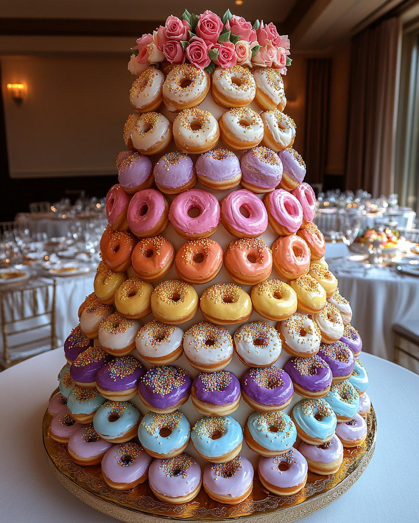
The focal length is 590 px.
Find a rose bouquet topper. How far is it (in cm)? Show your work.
Position in the image: (211, 44)
Opposite edges: (131, 49), (288, 42)
Apparent size = √((288 − 131)² + (49 − 42)²) = 157 px
Actual size ≈ 24.4 cm
Distance = focal length × actual size / apparent size = 590 × 24.4 / 157 = 91.7 cm
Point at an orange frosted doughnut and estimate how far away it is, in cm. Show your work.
Position in the image: (199, 260)
Opposite edges: (177, 273), (221, 248)
Apparent size = √((221 − 177)² + (273 − 248)²) = 51 px
Actual size ≈ 7.5 cm
Distance = focal length × actual size / apparent size = 590 × 7.5 / 51 = 86.8 cm
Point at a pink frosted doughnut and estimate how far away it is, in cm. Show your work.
Position in the image: (200, 220)
Opposite edges: (170, 219), (219, 208)
Apparent size = √((219 − 170)² + (219 − 208)²) = 50 px
Actual size ≈ 7.6 cm
Distance = focal length × actual size / apparent size = 590 × 7.6 / 50 = 89.7 cm
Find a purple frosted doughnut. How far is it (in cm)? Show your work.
Position in the image: (165, 386)
Opposite edges: (139, 392), (191, 380)
Apparent size = √((191 − 139)² + (392 − 380)²) = 53 px
Actual size ≈ 8.0 cm
Distance = focal length × actual size / apparent size = 590 × 8.0 / 53 = 89.1 cm
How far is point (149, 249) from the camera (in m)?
0.902
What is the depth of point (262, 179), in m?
0.898
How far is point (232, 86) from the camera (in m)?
0.888
